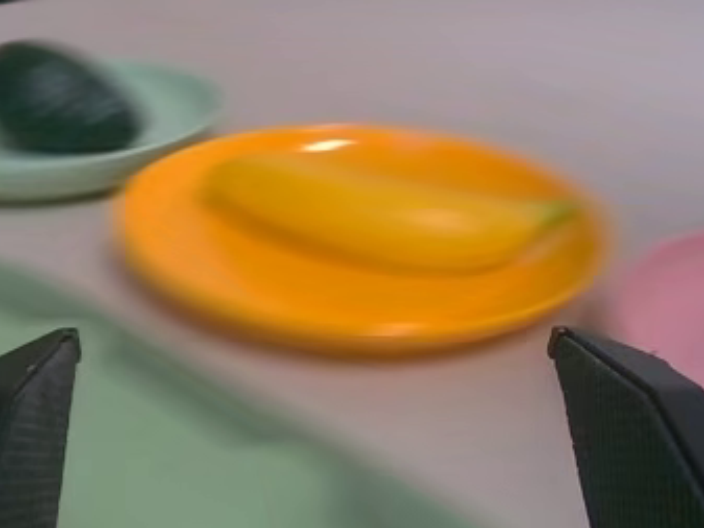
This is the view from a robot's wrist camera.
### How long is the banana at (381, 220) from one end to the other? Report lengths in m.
I make the banana at (381, 220) about 0.138 meters.

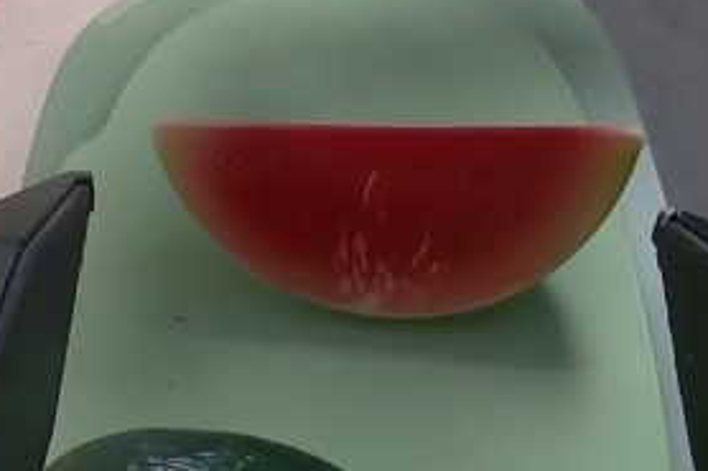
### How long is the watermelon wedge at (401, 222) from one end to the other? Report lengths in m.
I make the watermelon wedge at (401, 222) about 0.113 meters.

